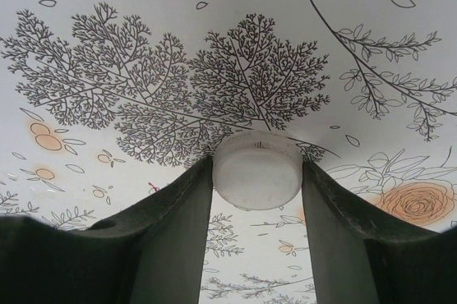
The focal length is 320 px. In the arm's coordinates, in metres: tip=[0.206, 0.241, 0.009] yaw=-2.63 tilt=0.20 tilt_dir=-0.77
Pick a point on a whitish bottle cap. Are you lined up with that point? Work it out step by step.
Whitish bottle cap: at (257, 173)
Where the gripper would land: (256, 165)
Gap right in the image ≈ 0.002 m
Gap up in the image ≈ 0.007 m (measured in the arm's xy plane; from this camera angle, the point appears below the landing spot)
Image right, in the arm's axes = (cos(yaw), sin(yaw)) = (cos(-2.63), sin(-2.63)) = (-0.872, -0.490)
Image up, in the arm's axes = (-sin(yaw), cos(yaw)) = (0.490, -0.872)
Move = gap right × image right + gap up × image up = 0.002 × (-0.872, -0.490) + 0.007 × (0.490, -0.872) = (0.002, -0.007) m
Target = tip + move = (0.206, 0.241) + (0.002, -0.007) = (0.208, 0.234) m
Distance to move = √(0.002² + (-0.007)²) = 0.007 m
Lined up (within 0.02 m)? 0.007 < 0.02, so yes
